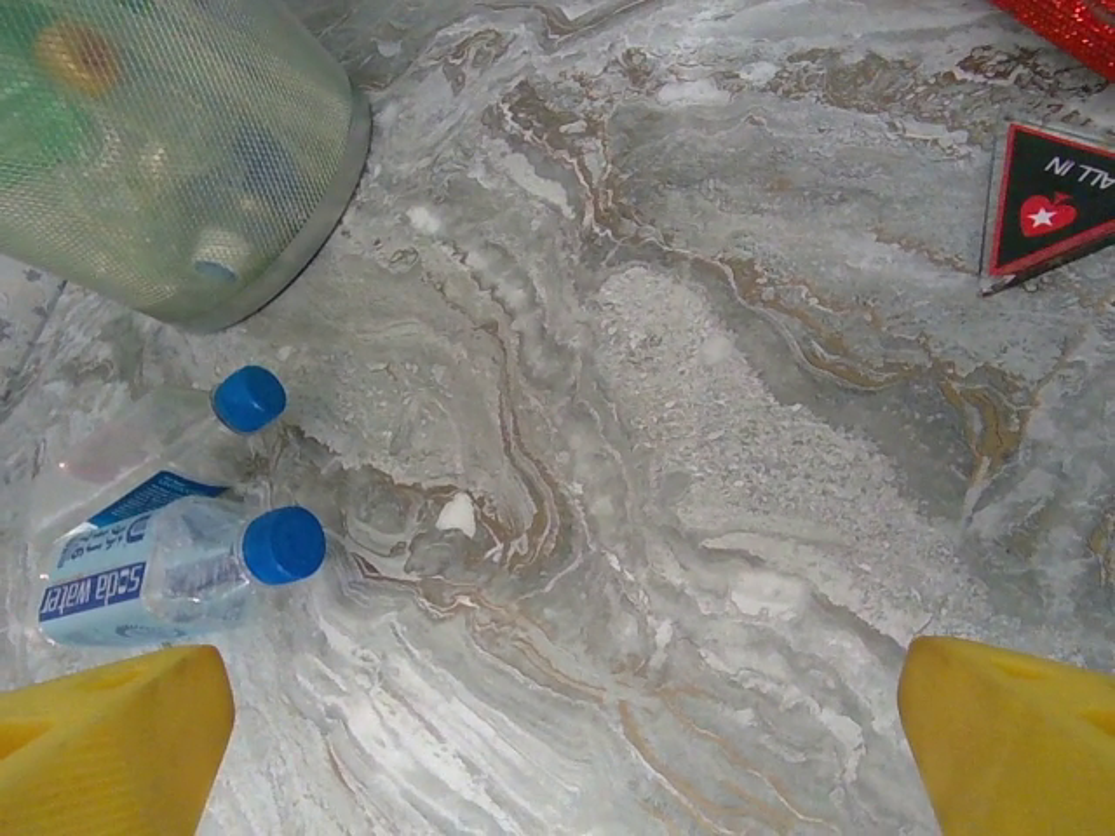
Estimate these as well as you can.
<question>How wide is the blue-labelled bottle at (171, 573), for grasping purposes, in cm? Round it.</question>
<answer>6</answer>
<question>Between the blue-labelled bottle at (171, 573) and the black-and-red triangular card at (1051, 201), what's the distance, in cm? Round it.</question>
<answer>35</answer>
<question>How far is the black-and-red triangular card from where the picture was taken, in cm? Round it.</question>
<answer>21</answer>
